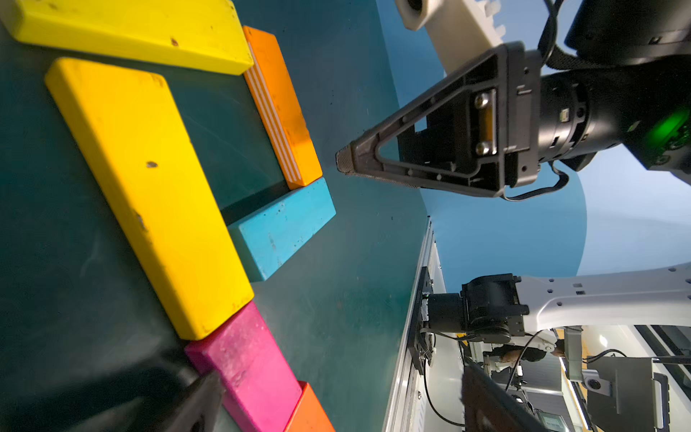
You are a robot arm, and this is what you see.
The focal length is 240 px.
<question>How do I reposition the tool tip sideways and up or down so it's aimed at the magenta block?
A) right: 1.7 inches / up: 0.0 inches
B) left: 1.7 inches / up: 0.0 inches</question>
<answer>B) left: 1.7 inches / up: 0.0 inches</answer>
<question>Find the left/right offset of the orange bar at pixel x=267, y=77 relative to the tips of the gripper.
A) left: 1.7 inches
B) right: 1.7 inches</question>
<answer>A) left: 1.7 inches</answer>
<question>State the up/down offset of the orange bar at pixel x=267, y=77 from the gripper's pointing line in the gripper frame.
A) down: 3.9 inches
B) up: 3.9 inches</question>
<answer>B) up: 3.9 inches</answer>
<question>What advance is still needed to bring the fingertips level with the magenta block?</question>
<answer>0.3 inches.</answer>
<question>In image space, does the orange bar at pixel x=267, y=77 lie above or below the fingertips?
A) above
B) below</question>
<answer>A) above</answer>
